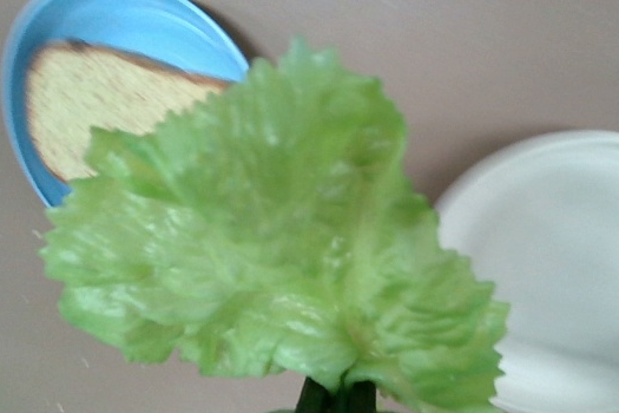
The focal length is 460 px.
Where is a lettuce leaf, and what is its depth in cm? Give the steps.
Pixel: (271, 244)
Edge pixels: (261, 376), (325, 50)
Span in the image = sqrt((325 - 261)^2 + (376 - 50)^2) = 332 px
Real span ≈ 9.1 cm
Depth = focal length * real span / span in the image = 460 * 9.1 / 332 = 12.6 cm
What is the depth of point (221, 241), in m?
0.121
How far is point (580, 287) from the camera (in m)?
0.307
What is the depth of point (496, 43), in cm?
26.8
